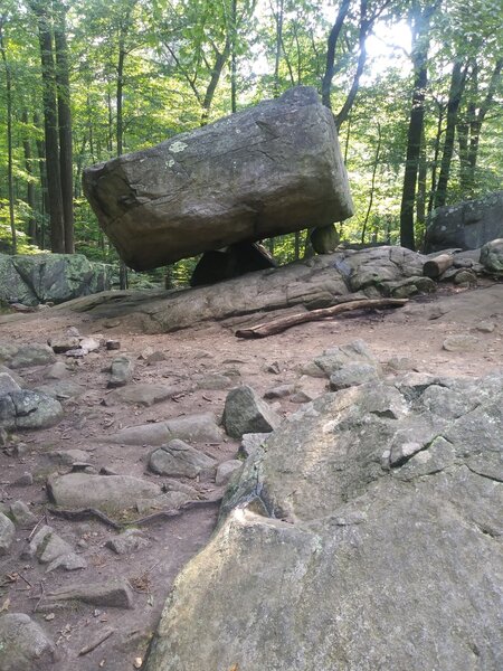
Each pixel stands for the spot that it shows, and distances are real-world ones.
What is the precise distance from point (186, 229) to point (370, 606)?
7.33 metres

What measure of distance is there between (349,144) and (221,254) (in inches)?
463

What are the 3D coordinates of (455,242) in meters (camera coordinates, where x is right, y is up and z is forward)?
(4.78, 2.19, 11.74)

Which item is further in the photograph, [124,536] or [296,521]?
[124,536]

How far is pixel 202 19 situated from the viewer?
5.68 m

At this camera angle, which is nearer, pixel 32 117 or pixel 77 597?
pixel 77 597

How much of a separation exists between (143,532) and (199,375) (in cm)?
282

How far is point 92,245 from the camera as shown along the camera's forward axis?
21.7 meters

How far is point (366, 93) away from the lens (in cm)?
1395

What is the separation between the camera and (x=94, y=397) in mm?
4805

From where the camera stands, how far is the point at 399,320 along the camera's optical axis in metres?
7.44

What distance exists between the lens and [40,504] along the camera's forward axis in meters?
2.95

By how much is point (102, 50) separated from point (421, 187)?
1164 centimetres

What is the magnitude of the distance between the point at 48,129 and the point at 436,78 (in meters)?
10.7

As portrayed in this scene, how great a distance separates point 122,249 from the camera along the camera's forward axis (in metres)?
8.84

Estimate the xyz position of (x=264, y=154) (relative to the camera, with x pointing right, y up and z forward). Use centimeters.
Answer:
(21, 290, 805)

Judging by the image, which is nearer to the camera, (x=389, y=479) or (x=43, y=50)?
(x=389, y=479)

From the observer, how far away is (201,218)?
8.16 m

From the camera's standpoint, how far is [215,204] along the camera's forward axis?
8.11m

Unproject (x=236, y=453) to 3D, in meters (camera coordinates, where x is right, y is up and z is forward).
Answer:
(-0.11, -0.85, 3.60)

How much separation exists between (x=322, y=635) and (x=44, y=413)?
322 cm

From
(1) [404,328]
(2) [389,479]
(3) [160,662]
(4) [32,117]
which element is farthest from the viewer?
(4) [32,117]

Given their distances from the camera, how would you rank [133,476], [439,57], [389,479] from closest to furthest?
[389,479]
[133,476]
[439,57]
